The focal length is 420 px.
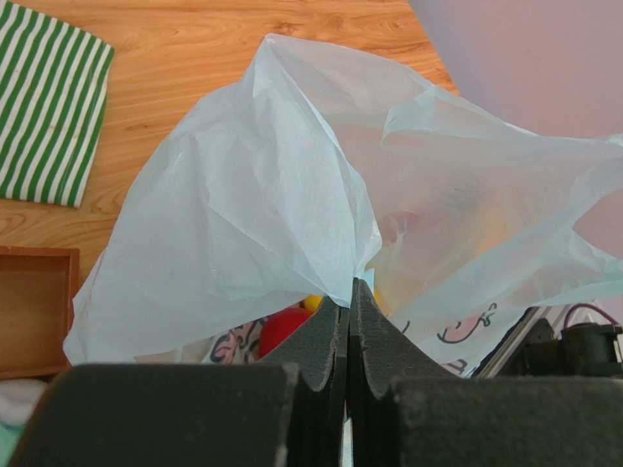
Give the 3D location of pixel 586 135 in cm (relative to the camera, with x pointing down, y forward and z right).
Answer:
(-17.9, 72.2, 50.2)

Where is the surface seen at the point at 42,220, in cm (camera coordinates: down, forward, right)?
(-1.1, 38.3, -23.0)

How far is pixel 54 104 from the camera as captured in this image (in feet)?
1.35

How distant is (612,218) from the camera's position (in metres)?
0.75

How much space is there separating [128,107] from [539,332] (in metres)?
0.69

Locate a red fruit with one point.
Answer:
(281, 329)

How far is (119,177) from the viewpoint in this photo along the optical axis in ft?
1.40

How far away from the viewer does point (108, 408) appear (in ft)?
0.11

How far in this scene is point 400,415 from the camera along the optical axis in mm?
35

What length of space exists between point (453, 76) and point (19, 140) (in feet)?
2.50

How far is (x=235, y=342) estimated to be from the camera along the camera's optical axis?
0.39 m

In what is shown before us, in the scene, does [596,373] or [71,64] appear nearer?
[71,64]

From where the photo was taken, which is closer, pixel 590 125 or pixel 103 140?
pixel 103 140

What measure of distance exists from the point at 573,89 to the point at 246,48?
573 millimetres

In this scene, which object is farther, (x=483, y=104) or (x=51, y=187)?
(x=483, y=104)

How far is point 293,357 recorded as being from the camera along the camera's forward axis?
84 millimetres

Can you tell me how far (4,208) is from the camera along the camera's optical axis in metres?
0.37

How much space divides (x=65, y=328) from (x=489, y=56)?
82.1 centimetres
